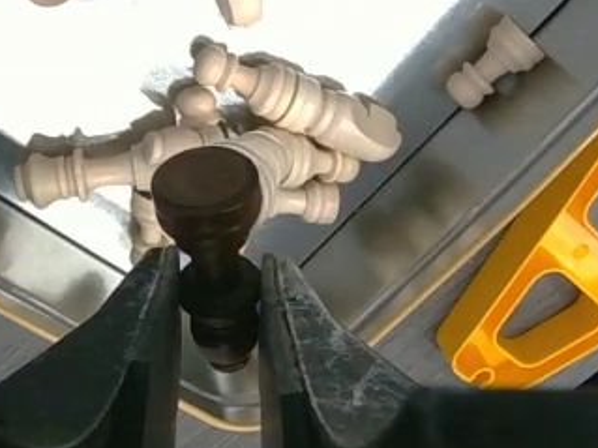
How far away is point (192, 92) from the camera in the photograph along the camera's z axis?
22.6 centimetres

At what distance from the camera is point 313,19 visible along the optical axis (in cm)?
23.1

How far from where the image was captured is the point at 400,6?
0.23 metres

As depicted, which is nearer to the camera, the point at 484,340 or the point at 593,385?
the point at 484,340

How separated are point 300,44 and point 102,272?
9.6 centimetres

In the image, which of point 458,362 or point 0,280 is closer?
point 0,280

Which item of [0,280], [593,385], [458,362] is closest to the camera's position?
[0,280]

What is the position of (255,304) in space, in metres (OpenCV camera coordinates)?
(-0.007, 0.013, 0.134)

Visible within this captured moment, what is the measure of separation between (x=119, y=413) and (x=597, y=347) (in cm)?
28.2

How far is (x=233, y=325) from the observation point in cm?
13.5

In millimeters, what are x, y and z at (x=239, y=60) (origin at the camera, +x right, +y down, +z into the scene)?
(-17, -45, 222)

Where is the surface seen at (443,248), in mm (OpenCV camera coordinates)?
(39, 6, 229)

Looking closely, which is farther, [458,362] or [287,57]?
[458,362]

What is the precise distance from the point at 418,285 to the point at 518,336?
0.337 feet

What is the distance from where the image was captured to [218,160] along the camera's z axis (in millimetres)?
124

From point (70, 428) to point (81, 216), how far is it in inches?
7.25

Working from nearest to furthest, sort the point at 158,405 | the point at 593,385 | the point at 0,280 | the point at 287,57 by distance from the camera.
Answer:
the point at 158,405
the point at 0,280
the point at 287,57
the point at 593,385

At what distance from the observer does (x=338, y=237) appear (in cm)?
27.1

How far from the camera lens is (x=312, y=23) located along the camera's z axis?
0.761ft

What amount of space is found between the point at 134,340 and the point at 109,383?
0.044 feet

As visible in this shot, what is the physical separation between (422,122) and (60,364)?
184 millimetres

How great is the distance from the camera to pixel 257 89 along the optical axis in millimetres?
223

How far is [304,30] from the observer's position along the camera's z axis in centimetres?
23.3
